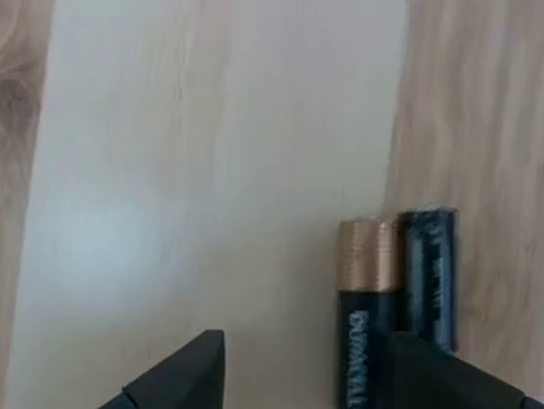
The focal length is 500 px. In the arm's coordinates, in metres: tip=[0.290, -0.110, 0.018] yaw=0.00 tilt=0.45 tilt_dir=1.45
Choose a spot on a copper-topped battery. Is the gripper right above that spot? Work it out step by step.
Copper-topped battery: pixel (364, 343)
Going straight down, the gripper lands at: (301, 355)
Gap right in the image ≈ 0.013 m
Gap up in the image ≈ 0.003 m
Image right, in the arm's axes = (cos(yaw), sin(yaw)) = (cos(0.00), sin(0.00)) = (1.000, 0.000)
Image up, in the arm's axes = (-sin(yaw), cos(yaw)) = (0.000, 1.000)
Move = gap right × image right + gap up × image up = 0.013 × (1.000, 0.000) + 0.003 × (0.000, 1.000) = (0.013, 0.003) m
Goal = tip + move = (0.290, -0.110) + (0.013, 0.003) = (0.303, -0.107) m
Length of the move = √(0.013² + 0.003²) = 0.013 m
Lined up (within 0.02 m)? 0.013 < 0.02, so yes
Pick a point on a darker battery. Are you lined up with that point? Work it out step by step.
Darker battery: pixel (429, 280)
Going straight down, the gripper lands at: (301, 355)
Gap right in the image ≈ 0.027 m
Gap up in the image ≈ 0.017 m
Image right, in the arm's axes = (cos(yaw), sin(yaw)) = (cos(0.00), sin(0.00)) = (1.000, 0.000)
Image up, in the arm's axes = (-sin(yaw), cos(yaw)) = (0.000, 1.000)
Move = gap right × image right + gap up × image up = 0.027 × (1.000, 0.000) + 0.017 × (0.000, 1.000) = (0.027, 0.017) m
Goal = tip + move = (0.290, -0.110) + (0.027, 0.017) = (0.317, -0.093) m
Length of the move = √(0.027² + 0.017²) = 0.032 m
Lined up (within 0.02 m)? 0.032 ≥ 0.02, so no
